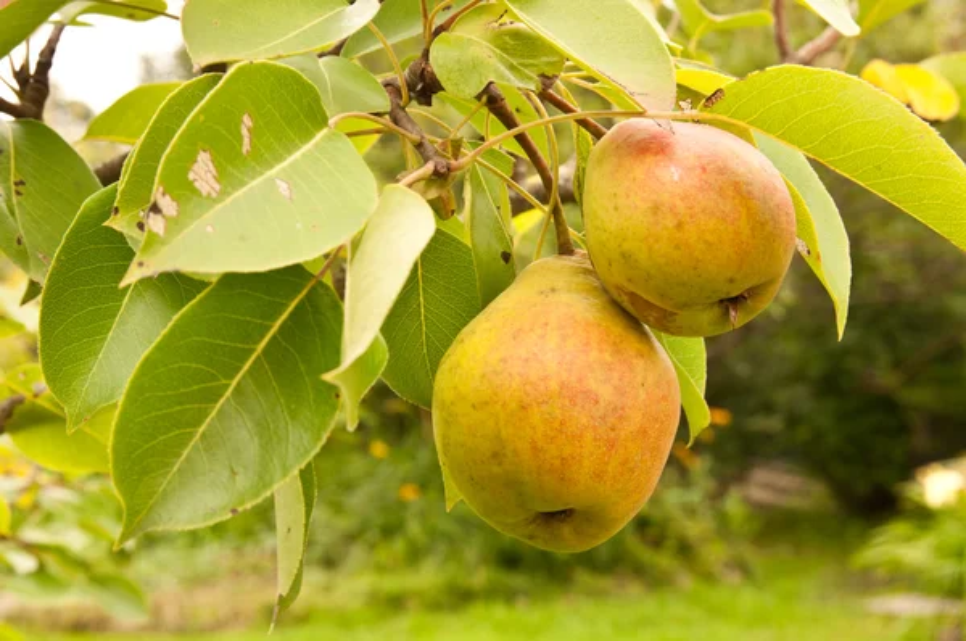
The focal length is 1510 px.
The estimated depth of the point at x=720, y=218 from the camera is 43 cm.
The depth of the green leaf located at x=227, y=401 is 41 cm.
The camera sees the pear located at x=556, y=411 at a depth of 42 cm.
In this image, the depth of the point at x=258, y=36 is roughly 43 cm.
